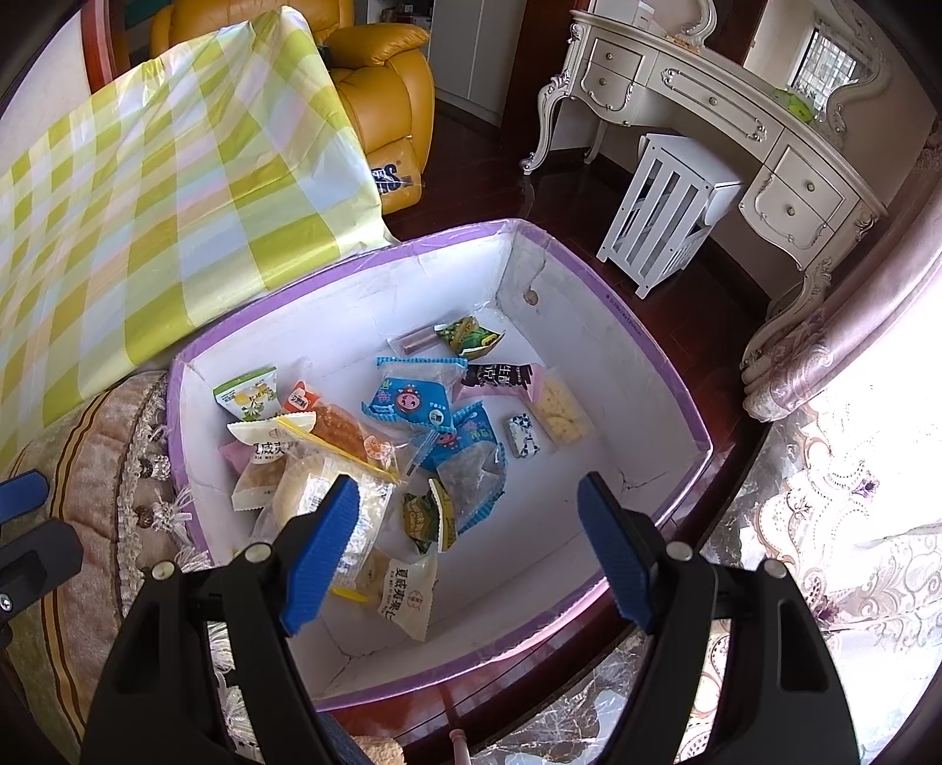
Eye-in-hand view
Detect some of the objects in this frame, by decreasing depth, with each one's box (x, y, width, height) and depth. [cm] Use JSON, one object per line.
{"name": "green snack packet", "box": [434, 316, 69, 44], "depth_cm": 32.3}
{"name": "clear plastic snack bag", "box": [530, 368, 64, 77], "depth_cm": 31.5}
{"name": "pink black snack packet", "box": [456, 363, 89, 40], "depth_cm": 30.2}
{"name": "blue snack package", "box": [362, 357, 105, 77], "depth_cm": 27.1}
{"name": "blue snack package", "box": [422, 401, 84, 133], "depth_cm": 26.0}
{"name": "green snack packet", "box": [213, 366, 68, 55], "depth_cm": 25.5}
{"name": "white purple box", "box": [167, 220, 545, 490], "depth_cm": 25.1}
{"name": "green snack packet", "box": [403, 478, 54, 76], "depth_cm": 24.5}
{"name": "beige snack packet", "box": [378, 551, 59, 90], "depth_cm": 21.5}
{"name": "beige snack packet", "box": [227, 413, 89, 98], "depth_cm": 20.4}
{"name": "clear plastic snack bag", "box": [253, 426, 144, 163], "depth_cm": 19.7}

